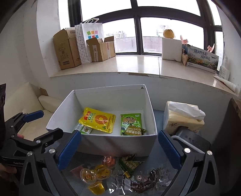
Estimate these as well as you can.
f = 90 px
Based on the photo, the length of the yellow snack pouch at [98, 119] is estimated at 0.122 m.
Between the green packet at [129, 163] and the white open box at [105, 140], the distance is 0.090 m.
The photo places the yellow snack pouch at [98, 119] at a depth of 0.326 m.
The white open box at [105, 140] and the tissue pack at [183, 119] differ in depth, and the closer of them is the white open box.
